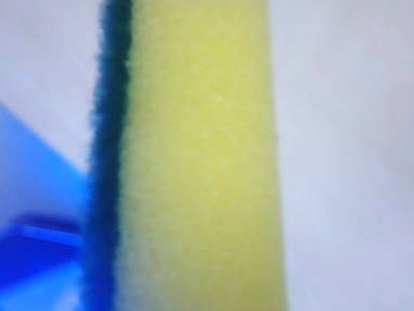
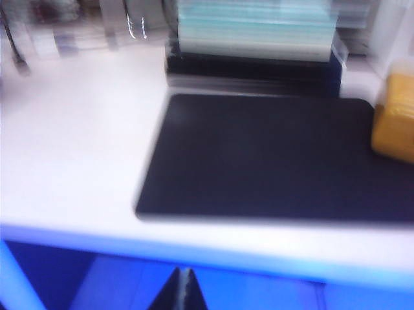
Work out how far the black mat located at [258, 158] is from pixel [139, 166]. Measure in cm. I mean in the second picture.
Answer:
13.8
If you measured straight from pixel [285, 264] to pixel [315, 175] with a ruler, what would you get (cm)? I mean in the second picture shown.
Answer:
11.4
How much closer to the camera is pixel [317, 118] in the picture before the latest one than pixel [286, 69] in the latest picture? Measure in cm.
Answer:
24.3
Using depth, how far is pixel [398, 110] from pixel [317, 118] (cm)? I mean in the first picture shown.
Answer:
3.8
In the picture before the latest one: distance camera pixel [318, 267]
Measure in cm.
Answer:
23.9
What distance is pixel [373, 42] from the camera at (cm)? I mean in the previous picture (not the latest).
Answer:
23.8
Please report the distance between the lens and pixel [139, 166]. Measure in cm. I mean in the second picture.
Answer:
33.1
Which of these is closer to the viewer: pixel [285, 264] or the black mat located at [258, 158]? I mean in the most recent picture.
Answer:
pixel [285, 264]
